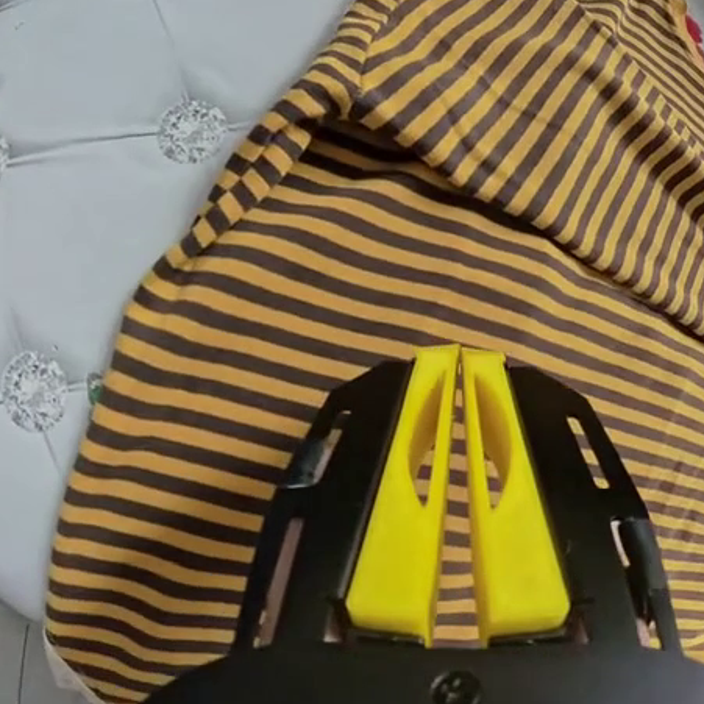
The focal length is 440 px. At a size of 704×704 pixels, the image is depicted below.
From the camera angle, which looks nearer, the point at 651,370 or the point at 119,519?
the point at 119,519

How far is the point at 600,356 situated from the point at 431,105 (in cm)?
17.1

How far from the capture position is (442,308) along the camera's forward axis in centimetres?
21.1

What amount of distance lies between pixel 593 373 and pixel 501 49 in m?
0.209

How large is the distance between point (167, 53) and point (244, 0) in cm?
5.5

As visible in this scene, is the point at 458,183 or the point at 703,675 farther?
the point at 458,183

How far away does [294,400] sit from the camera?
20.3cm

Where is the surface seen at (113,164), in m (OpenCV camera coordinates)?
(-0.126, -0.092, 0.201)

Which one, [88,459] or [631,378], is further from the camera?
[631,378]

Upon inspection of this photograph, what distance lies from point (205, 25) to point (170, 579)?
28.7cm

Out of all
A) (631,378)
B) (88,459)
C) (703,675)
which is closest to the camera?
(703,675)

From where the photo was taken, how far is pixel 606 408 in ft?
0.755

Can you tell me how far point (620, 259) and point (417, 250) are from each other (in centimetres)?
13.0

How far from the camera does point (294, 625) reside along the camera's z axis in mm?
62

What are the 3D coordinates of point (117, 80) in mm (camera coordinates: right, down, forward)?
(-137, -143, 202)

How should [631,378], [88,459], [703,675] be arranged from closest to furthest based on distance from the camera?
[703,675] → [88,459] → [631,378]

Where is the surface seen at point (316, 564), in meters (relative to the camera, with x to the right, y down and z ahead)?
(-0.007, 0.036, 0.071)

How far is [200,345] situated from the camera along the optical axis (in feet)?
0.646

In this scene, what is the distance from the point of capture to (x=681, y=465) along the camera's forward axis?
9.34 inches

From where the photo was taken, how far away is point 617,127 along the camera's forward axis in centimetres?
22.9

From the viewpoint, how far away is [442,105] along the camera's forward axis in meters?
0.205

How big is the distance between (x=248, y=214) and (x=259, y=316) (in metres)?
0.048

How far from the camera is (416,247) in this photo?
212mm
